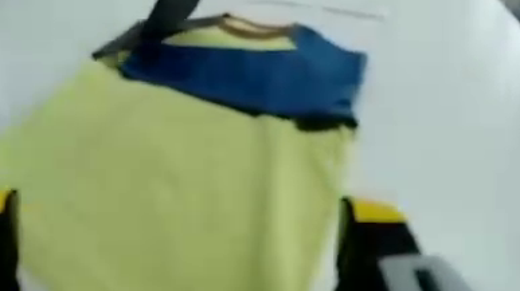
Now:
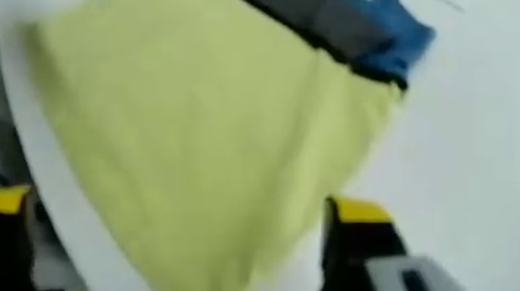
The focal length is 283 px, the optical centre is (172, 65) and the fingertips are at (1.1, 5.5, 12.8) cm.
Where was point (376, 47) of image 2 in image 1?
[315, 95]
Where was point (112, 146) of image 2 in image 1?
[84, 269]
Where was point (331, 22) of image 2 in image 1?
[263, 84]
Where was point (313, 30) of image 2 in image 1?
[248, 99]
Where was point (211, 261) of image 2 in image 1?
out of view
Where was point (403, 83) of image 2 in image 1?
[352, 122]
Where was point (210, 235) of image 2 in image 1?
out of view
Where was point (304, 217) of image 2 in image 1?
[298, 284]
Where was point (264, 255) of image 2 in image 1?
out of view
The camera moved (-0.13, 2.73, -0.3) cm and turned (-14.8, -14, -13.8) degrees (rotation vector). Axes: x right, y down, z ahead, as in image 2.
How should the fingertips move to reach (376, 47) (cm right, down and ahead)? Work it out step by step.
Same point in image 1: (315, 95)
Lens distortion: too large to triangulate
Depth by eye ≈ 22.9 cm
Right of the camera ≈ 20.3 cm
Down from the camera ≈ -1.8 cm
Offset = (right, down, depth) − fingertips = (20.3, -1.8, 22.9) − (1.1, 5.5, 12.8) = (19.2, -7.3, 10.1) cm
Between the fingers? no
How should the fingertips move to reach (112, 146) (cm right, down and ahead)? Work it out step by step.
Same point in image 1: (84, 269)
Lens distortion: too large to triangulate
Depth by eye ≈ 20.5 cm
Right of the camera ≈ -4.6 cm
Down from the camera ≈ 6.2 cm
Offset = (right, down, depth) − fingertips = (-4.6, 6.2, 20.5) − (1.1, 5.5, 12.8) = (-5.7, 0.7, 7.7) cm
Between the fingers? no
